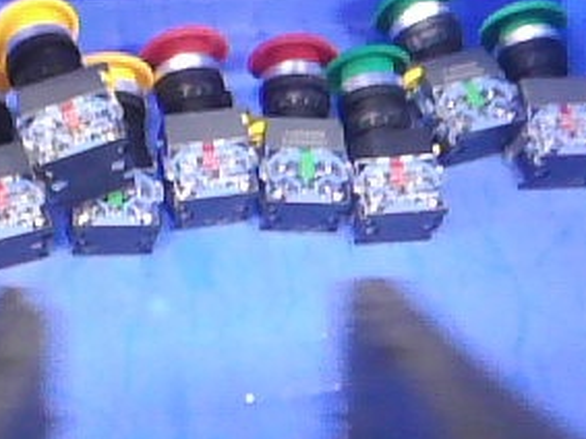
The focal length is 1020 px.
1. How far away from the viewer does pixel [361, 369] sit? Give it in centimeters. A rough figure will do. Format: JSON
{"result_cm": 11}
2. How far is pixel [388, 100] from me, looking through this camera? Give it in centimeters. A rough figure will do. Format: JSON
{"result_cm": 42}
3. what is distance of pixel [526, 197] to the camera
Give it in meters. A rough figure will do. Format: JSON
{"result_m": 0.44}
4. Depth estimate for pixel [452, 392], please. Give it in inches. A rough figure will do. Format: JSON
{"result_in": 4}
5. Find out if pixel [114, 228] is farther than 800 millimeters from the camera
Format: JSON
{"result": false}
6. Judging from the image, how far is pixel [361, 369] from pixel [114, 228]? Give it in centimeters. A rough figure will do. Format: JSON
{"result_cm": 28}
